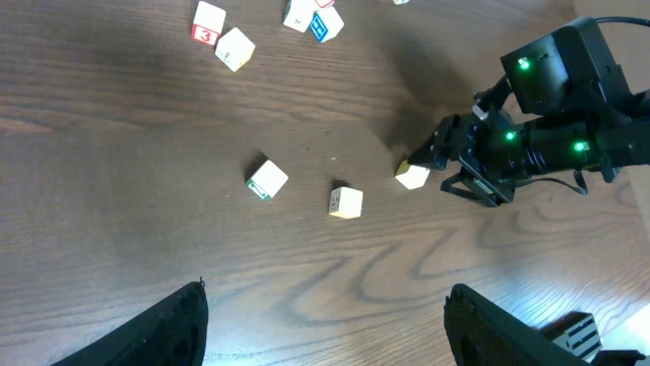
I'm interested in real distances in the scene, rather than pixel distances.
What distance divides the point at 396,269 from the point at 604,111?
28.4cm

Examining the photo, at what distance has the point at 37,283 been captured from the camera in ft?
0.911

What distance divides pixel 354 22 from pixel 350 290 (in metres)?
0.384

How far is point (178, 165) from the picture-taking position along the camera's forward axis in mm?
346

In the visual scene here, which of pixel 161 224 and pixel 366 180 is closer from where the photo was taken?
pixel 161 224

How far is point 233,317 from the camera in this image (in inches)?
13.43

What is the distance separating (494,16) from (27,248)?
81.0 cm

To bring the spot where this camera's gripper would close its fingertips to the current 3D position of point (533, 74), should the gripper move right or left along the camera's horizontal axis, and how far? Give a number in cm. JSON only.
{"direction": "right", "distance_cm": 17.1}

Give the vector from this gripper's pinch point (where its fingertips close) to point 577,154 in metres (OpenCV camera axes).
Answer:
(0.207, -0.058, 0.175)

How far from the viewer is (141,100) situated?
0.343m

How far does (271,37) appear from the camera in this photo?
0.427 m

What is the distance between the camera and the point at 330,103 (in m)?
0.448

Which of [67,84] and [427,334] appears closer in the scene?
[67,84]

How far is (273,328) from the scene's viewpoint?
357mm

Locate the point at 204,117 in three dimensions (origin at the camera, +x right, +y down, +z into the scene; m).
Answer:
(-0.138, -0.074, 0.369)

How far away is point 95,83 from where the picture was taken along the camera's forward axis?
0.327m

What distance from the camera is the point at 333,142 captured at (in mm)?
438

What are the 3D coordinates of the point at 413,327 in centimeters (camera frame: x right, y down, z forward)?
(11.4, 19.1, 43.6)

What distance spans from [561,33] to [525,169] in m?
0.120

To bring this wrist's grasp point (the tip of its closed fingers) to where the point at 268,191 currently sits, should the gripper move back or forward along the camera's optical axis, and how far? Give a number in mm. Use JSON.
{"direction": "forward", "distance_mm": 258}

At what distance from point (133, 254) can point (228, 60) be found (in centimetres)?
23.3

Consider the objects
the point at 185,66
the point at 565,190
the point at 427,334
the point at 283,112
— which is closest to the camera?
the point at 185,66

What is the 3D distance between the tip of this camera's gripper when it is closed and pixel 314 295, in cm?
30.5

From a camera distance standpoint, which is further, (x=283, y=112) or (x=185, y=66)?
(x=283, y=112)

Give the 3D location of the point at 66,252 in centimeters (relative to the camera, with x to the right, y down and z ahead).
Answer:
(-23.2, 6.1, 29.0)

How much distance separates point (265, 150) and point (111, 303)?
215 mm

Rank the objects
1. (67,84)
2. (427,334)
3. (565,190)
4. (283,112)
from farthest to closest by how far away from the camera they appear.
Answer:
(565,190) > (427,334) > (283,112) > (67,84)
